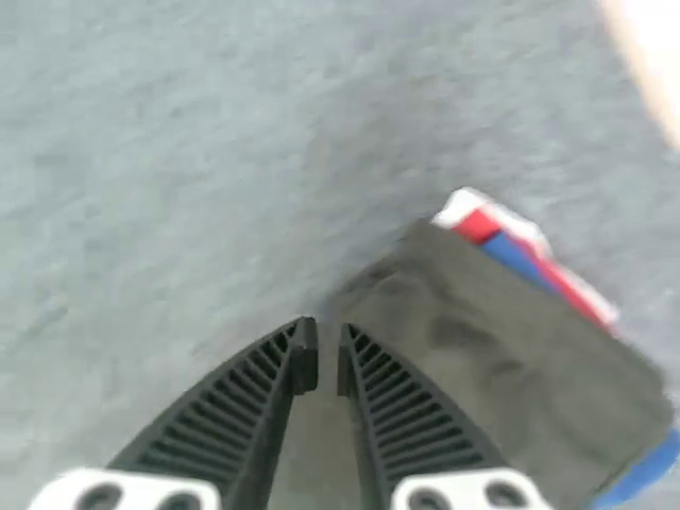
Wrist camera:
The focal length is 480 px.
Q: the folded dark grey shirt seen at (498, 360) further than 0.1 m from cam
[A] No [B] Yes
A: B
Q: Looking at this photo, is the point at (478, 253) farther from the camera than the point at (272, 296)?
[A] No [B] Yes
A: A
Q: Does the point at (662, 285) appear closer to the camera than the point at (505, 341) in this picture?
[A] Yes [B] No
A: B
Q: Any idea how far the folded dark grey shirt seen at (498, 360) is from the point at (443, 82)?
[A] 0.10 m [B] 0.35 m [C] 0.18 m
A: C
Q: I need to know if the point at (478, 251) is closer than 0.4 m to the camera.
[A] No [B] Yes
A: B
